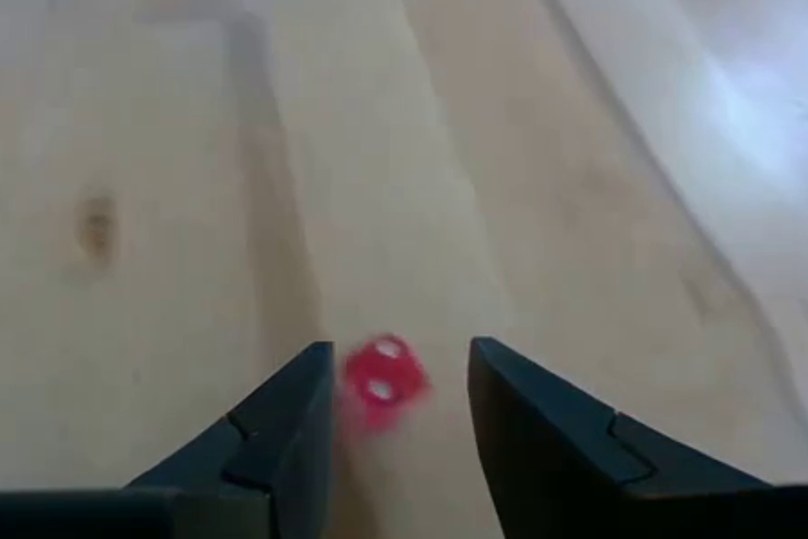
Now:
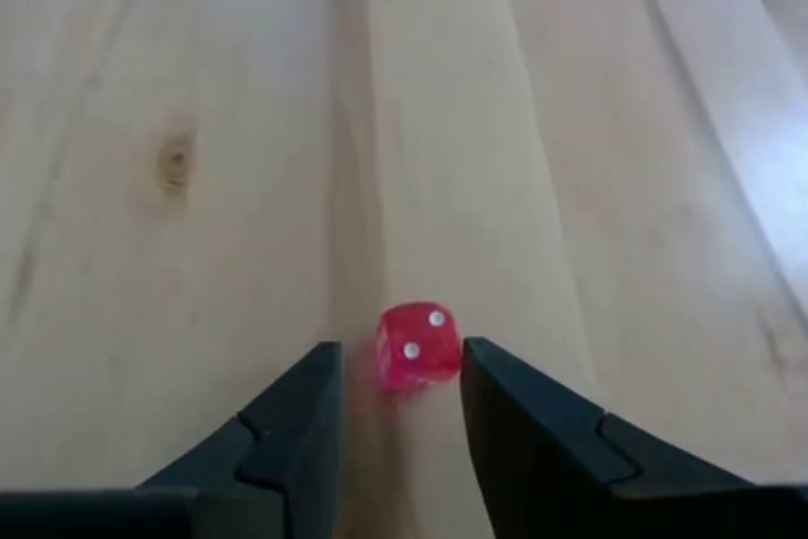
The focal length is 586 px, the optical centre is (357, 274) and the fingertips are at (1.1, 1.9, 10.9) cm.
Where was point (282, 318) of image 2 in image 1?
[223, 356]
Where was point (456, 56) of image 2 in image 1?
[358, 71]
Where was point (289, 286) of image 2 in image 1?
[226, 324]
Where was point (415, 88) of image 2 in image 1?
[322, 112]
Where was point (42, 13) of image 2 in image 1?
out of view
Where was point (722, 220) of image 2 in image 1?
[632, 180]
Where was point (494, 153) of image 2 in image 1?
[406, 160]
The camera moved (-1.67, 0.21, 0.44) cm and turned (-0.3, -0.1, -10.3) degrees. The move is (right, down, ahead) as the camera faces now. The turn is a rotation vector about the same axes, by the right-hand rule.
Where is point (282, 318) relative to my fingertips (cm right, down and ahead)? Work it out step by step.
In image 1: (223, 356)
Lens distortion: small
Without the rotation = (223, 356) rotated by (0.3, 0.1, 10.3) degrees = (212, 328)
Shift in x = 212 - 282 = -70 px
Pixels from centre = 212 - 357 = -145 px
Depth = (focal length × move right - pixels from centre × move ahead) / shift = (586 × (-1.67) - (-145) × 0.44) / (-70) = (-978.62 - (-63.8)) / (-70) = -914.82 / (-70) = 13.1 cm
Right of the camera = (x - centre x) × depth / focal length = (282 - 357) × 13.1 / 586 = -1.7 cm
Down from the camera = (y - centre y) × depth / focal length = (318 - 274) × 13.1 / 586 = 1.0 cm
Offset = (right, down, depth) - fingertips = (-1.7, 1.0, 13.1) - (1.1, 1.9, 10.9) = (-2.8, -0.9, 2.2) cm
If I closed now, would that point be between the fingertips? no
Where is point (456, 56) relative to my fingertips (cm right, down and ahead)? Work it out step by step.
In image 1: (358, 71)
Lens distortion: small
Without the rotation = (358, 71) rotated by (0.3, 0.1, 10.3) degrees = (396, 71)
Shift in x = 396 - 456 = -60 px
Pixels from centre = 396 - 357 = 39 px
Depth = (focal length × move right - pixels from centre × move ahead) / shift = (586 × (-1.67) - 39 × 0.44) / (-60) = (-978.62 - 17.16) / (-60) = -995.78 / (-60) = 16.6 cm
Right of the camera = (x - centre x) × depth / focal length = (456 - 357) × 16.6 / 586 = 2.8 cm
Down from the camera = (y - centre y) × depth / focal length = (56 - 274) × 16.6 / 586 = -6.2 cm
Offset = (right, down, depth) - fingertips = (2.8, -6.2, 16.6) - (1.1, 1.9, 10.9) = (1.7, -8.1, 5.7) cm
If I closed now, would that point be between the fingertips? no
